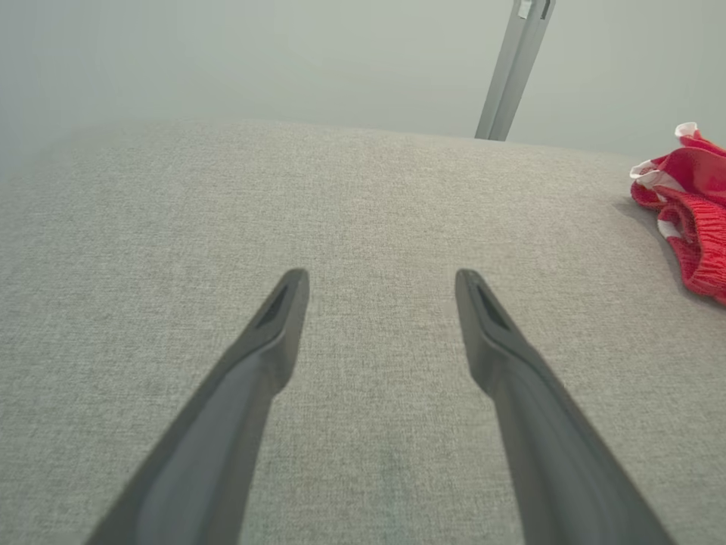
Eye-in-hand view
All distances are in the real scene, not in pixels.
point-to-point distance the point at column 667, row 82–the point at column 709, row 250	66.7 cm
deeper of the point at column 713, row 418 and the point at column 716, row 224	the point at column 716, row 224
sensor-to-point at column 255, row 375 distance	7.3 cm
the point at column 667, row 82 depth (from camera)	65.6 cm
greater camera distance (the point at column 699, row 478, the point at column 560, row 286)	the point at column 560, row 286
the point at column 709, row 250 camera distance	22.3 cm
